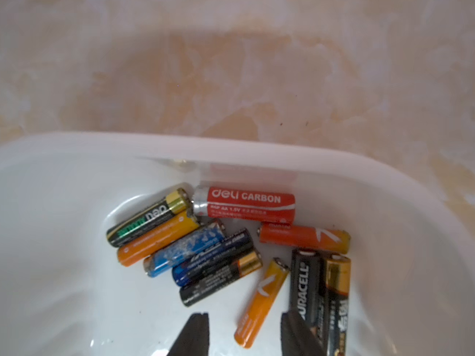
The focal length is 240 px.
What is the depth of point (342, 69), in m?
0.126
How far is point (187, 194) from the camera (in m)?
0.126
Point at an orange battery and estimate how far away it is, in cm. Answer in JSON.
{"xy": [277, 272], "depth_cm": 12.2}
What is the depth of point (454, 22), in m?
0.123
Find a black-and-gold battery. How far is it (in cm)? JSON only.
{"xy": [175, 202], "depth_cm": 12.0}
